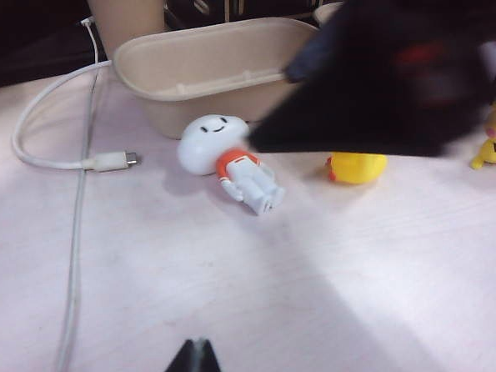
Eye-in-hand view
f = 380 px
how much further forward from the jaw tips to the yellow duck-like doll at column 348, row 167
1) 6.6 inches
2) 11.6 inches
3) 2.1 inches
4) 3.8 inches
1)
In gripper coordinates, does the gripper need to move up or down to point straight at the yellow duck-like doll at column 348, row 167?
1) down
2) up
1)
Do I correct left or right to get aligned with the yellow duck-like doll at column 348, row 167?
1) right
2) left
1)
